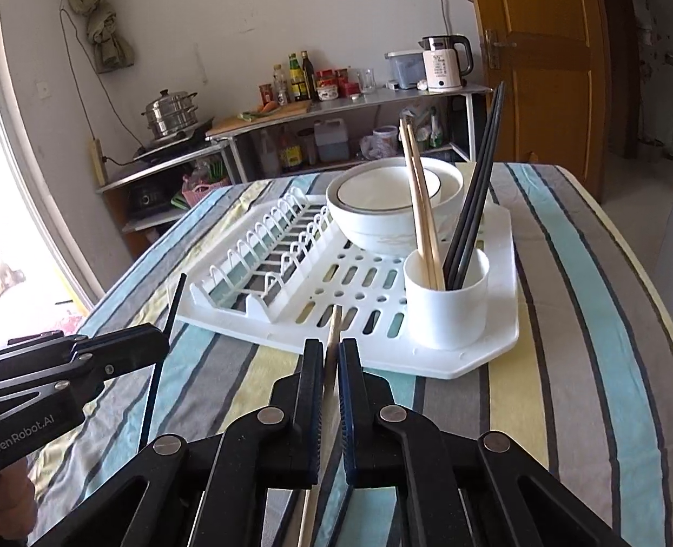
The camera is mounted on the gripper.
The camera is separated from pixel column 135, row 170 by 1309 millimetres.
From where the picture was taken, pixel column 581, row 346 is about 229 millimetres away.
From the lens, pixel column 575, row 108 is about 1199 millimetres away.
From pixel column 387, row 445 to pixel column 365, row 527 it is 149 millimetres.
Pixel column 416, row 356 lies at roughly 253 millimetres from the camera.
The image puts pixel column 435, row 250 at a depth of 263 millimetres.
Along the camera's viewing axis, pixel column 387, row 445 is 73 millimetres out.
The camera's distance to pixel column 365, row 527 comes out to 164 millimetres.
